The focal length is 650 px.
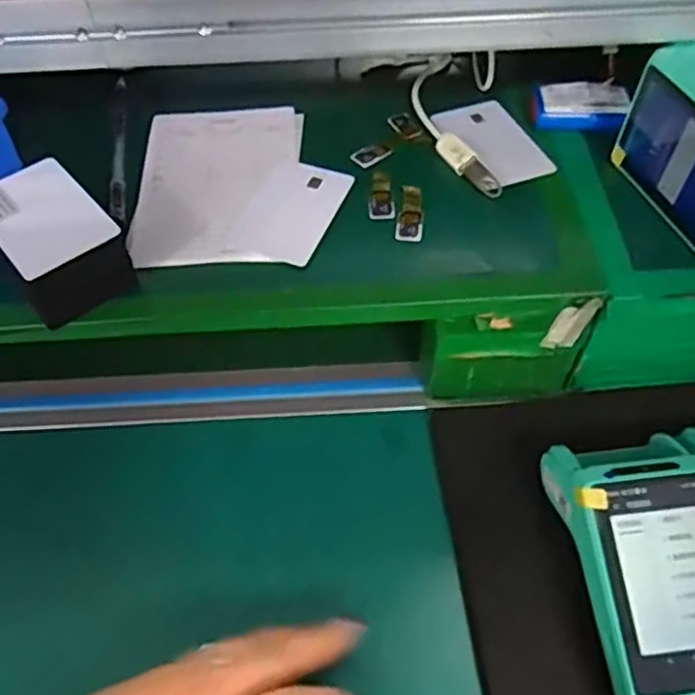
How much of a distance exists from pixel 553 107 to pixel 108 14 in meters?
0.284

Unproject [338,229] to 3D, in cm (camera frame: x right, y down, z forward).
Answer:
(-0.6, -7.3, 40.0)

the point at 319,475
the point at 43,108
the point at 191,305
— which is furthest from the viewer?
the point at 43,108

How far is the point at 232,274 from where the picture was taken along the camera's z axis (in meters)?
0.383

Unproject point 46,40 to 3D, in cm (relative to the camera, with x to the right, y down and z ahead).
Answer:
(-16.5, -16.8, 35.8)

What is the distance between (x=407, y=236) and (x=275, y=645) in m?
0.239

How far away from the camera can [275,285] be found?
1.241ft

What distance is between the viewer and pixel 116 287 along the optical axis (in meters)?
0.371

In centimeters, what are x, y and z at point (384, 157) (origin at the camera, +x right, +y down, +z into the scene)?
(2.5, -12.9, 44.1)

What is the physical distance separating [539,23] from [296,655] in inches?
14.58

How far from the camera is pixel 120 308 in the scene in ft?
1.218

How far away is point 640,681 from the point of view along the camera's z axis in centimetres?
31.3

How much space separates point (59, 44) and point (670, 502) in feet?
1.348

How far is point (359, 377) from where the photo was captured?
470mm

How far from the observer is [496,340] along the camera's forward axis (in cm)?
39.9

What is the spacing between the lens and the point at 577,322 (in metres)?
0.388

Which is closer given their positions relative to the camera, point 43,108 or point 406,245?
point 406,245

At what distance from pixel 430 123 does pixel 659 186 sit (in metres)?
0.158

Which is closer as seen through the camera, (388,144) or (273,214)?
(273,214)

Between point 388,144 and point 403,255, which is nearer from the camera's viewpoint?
point 403,255

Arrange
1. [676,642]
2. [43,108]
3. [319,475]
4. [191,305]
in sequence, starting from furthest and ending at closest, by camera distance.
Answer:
1. [43,108]
2. [319,475]
3. [191,305]
4. [676,642]

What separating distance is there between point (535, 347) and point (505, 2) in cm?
20.3

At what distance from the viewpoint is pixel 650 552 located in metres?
0.332
